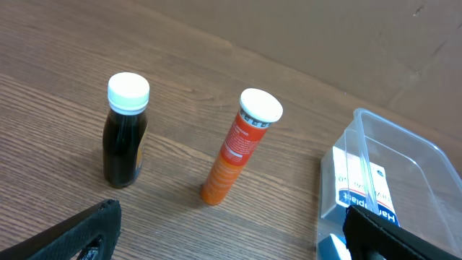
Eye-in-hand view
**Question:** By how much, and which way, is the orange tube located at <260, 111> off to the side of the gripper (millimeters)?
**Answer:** right 21mm

